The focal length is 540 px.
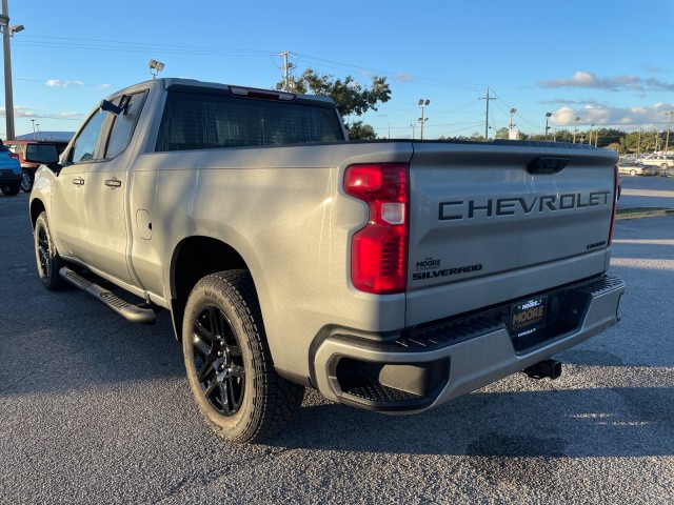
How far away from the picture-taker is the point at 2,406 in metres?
3.35

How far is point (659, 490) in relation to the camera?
101 inches

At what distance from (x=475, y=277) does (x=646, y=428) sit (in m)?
1.61

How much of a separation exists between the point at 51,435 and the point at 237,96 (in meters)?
2.65

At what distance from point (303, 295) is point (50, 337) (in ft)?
10.6

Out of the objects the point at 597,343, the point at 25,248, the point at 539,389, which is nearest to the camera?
the point at 539,389

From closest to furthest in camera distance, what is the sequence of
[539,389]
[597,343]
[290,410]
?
[290,410], [539,389], [597,343]

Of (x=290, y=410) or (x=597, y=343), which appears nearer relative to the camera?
(x=290, y=410)

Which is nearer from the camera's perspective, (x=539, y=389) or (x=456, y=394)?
(x=456, y=394)

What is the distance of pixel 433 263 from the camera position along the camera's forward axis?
229 centimetres

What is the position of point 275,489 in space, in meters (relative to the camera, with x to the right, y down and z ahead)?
(-0.29, 1.12, 2.57)

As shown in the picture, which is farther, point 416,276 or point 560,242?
point 560,242

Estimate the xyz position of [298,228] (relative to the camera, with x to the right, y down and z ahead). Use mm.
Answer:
(-167, -103, 2352)

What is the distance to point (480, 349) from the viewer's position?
2359 millimetres

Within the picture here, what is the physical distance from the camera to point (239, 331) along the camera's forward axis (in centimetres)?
274

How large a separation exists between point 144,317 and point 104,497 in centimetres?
140

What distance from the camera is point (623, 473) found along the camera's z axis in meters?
2.70

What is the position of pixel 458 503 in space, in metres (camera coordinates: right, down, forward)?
(0.55, 1.14, 2.47)

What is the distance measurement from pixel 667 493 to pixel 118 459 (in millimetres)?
2686

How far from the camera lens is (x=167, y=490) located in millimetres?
2551

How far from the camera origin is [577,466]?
2766 mm

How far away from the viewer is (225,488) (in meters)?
2.57

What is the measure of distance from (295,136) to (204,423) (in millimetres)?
2410
